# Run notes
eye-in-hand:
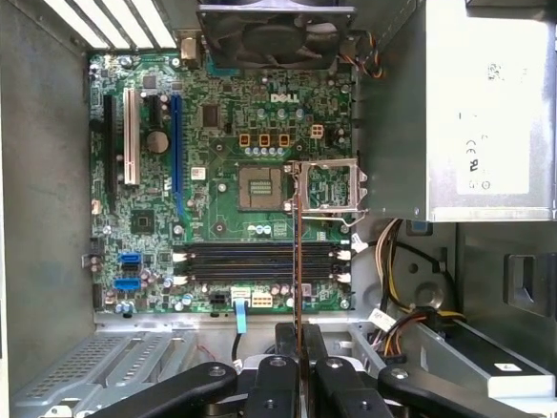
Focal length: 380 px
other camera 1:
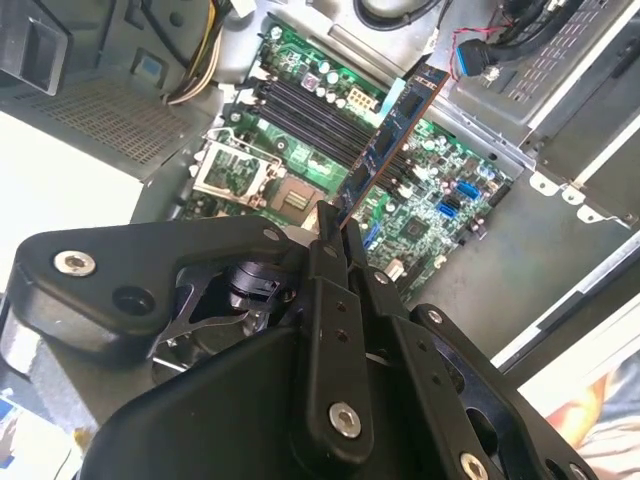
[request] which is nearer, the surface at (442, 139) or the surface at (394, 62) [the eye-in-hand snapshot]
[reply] the surface at (442, 139)
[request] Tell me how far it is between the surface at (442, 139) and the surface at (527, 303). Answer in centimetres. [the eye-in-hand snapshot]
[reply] 11.1 cm
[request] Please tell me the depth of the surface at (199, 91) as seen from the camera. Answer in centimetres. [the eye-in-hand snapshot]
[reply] 35.0 cm
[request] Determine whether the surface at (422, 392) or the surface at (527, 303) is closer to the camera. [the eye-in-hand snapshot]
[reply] the surface at (422, 392)
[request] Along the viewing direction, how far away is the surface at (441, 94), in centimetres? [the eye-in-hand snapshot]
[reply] 21.7 cm
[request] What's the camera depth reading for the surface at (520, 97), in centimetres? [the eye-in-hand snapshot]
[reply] 21.9 cm
